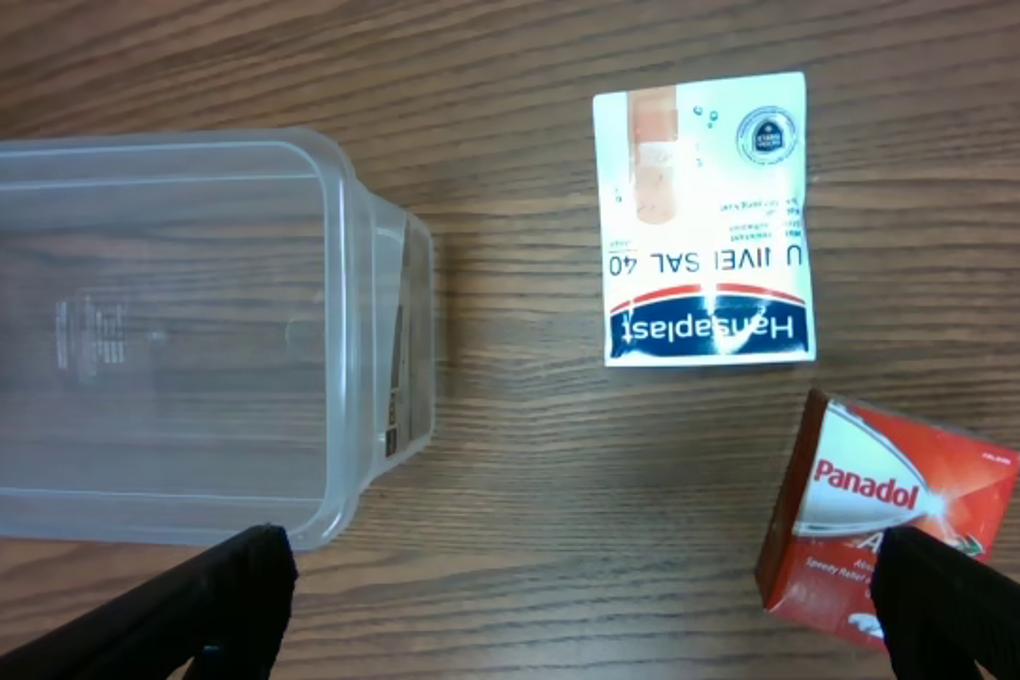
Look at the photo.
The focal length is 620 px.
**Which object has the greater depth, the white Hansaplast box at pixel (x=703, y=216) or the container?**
the container

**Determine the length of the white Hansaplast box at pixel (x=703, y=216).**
0.106 meters

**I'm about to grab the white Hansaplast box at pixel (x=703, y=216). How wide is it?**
0.074 meters

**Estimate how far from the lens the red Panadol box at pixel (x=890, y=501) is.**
0.227 meters

